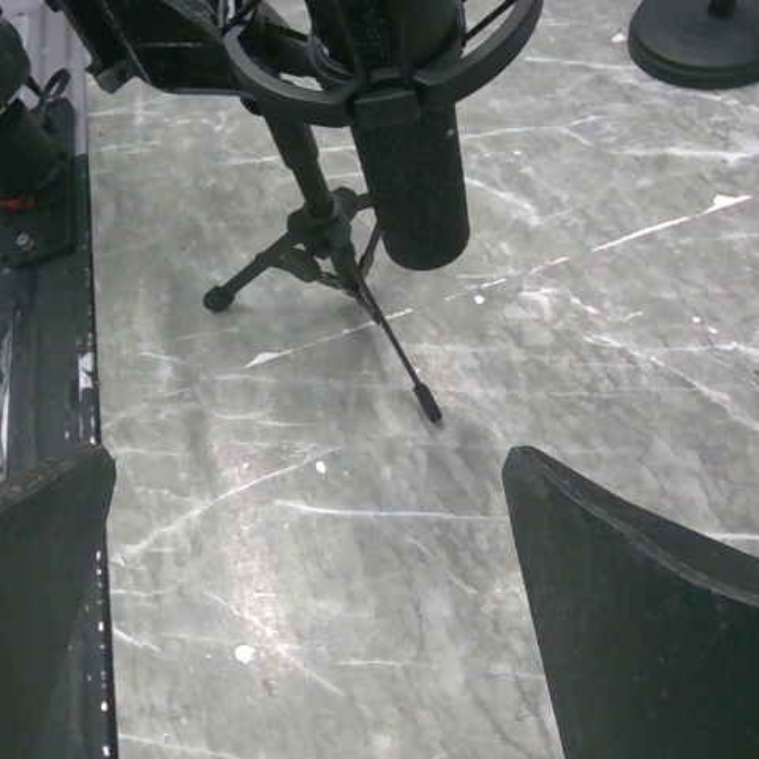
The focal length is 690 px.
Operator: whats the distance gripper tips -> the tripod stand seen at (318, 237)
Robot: 9.5 in.
